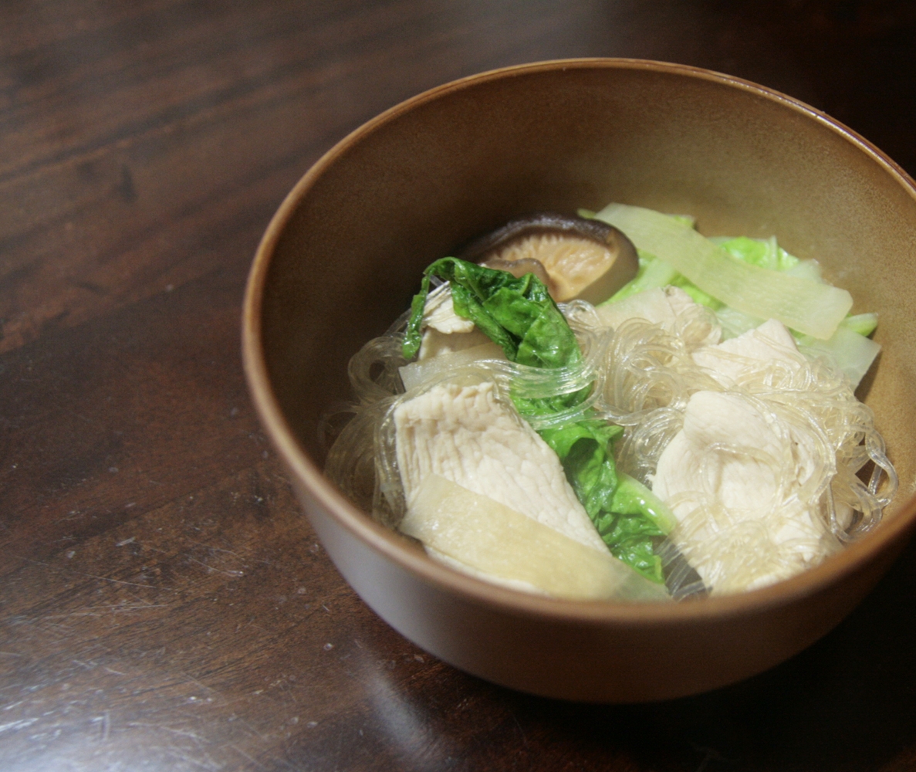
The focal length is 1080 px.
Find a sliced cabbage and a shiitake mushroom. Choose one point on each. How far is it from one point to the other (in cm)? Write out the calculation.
Sliced cabbage: pixel (733, 273), depth ≈ 24.8 cm
Shiitake mushroom: pixel (561, 254), depth ≈ 25.3 cm
Difference across the image ≈ 3.9 cm
Depth difference = 25.3 - 24.8 = 0.5 cm
Distance = √(difference across the image² + depth difference²) = √(3.9² + 0.5²) = 3.9 cm
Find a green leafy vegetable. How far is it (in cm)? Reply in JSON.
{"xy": [572, 439], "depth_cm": 21.4}
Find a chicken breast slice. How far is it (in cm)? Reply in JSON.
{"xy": [488, 455], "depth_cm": 21.1}
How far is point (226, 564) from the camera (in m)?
0.220
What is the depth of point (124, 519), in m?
0.228
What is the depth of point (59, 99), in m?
0.312
